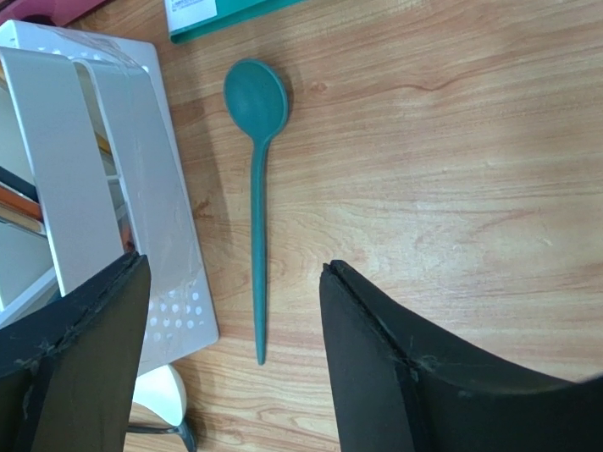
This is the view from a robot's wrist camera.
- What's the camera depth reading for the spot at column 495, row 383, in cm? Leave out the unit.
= 6.9
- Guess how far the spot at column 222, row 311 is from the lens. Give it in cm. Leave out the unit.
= 34.7
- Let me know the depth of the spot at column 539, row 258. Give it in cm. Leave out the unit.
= 24.7
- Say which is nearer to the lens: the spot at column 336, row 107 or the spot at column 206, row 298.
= spot at column 336, row 107
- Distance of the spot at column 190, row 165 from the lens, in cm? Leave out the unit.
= 34.4
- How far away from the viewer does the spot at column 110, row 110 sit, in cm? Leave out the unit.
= 25.4
